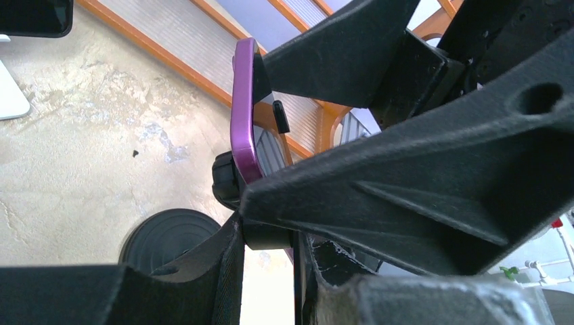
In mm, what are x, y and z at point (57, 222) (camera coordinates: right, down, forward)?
(-191, 46, 234)

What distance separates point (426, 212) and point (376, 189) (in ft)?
0.054

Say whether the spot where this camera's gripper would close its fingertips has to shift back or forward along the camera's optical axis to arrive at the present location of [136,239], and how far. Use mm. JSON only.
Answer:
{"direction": "forward", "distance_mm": 109}

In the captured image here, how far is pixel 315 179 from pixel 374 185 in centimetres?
1.7

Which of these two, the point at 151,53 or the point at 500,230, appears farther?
the point at 151,53

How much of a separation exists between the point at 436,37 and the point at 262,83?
1.350 feet

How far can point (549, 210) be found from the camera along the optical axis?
73mm

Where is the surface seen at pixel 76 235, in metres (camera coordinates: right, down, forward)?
(-0.178, 0.059, 0.239)

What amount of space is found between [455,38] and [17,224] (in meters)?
0.315

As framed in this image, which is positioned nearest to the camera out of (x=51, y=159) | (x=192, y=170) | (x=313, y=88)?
(x=313, y=88)

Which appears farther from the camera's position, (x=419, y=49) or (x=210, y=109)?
(x=210, y=109)

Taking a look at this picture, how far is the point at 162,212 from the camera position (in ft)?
0.939

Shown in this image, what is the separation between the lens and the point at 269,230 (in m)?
0.114

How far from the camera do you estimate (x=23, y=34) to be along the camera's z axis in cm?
23.7

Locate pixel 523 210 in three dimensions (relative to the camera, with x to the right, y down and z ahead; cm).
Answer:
(6.3, 1.2, 7.8)

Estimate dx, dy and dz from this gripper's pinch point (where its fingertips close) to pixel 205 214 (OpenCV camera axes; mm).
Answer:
(-87, 30, 173)

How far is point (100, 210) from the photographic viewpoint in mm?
259

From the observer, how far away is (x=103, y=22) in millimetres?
353

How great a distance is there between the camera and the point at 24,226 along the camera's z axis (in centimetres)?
22.0

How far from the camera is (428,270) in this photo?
0.095 m

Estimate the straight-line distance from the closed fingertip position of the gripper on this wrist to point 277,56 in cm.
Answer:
8.3

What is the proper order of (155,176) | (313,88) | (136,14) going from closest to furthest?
(313,88)
(155,176)
(136,14)

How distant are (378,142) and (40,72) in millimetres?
344

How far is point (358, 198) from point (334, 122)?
0.479 m

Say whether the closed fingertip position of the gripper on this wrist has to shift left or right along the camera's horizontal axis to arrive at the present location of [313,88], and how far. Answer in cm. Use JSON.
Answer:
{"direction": "right", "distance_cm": 2.1}

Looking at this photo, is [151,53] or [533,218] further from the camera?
[151,53]

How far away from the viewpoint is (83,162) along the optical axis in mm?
268
